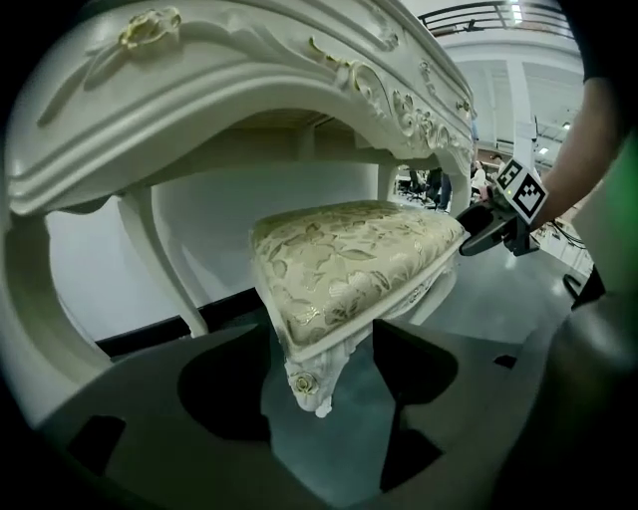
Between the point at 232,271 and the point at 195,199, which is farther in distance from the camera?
the point at 232,271

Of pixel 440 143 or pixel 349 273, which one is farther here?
pixel 440 143

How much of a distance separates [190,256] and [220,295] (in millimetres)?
177

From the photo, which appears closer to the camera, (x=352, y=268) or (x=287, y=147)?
(x=352, y=268)

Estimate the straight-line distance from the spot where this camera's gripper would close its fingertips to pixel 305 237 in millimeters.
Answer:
70

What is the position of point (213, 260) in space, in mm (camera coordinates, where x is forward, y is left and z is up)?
(397, 320, -26)

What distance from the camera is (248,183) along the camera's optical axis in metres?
0.374

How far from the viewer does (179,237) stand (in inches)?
12.26

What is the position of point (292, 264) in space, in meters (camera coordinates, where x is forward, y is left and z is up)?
(0.108, 0.020, -0.009)

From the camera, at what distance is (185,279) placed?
1.177 ft

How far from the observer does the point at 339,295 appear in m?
0.089

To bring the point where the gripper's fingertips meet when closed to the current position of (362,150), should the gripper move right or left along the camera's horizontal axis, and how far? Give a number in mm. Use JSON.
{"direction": "right", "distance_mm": 130}

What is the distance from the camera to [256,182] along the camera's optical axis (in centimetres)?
38.6

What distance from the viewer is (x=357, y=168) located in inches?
22.61

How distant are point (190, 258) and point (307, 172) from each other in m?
0.445

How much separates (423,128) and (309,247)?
204mm

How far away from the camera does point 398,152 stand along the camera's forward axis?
148mm

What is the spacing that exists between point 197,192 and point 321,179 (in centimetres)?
39.0

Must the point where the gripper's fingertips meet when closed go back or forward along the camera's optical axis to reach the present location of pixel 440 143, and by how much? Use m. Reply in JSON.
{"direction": "forward", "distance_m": 0.065}

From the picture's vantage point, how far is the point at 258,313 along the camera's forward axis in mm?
527

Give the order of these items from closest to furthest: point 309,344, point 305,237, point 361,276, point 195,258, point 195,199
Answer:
1. point 309,344
2. point 361,276
3. point 305,237
4. point 195,199
5. point 195,258

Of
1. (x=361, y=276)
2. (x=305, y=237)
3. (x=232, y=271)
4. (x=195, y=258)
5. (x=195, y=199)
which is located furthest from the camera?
(x=232, y=271)

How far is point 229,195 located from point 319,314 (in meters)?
0.413

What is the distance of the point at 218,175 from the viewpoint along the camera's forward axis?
31.8 cm

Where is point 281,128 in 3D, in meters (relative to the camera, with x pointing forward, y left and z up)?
(0.307, 0.096, 0.306)

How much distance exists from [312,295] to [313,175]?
0.486 metres

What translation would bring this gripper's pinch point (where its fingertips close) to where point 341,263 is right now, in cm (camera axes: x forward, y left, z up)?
(-0.5, -0.7, 4.5)
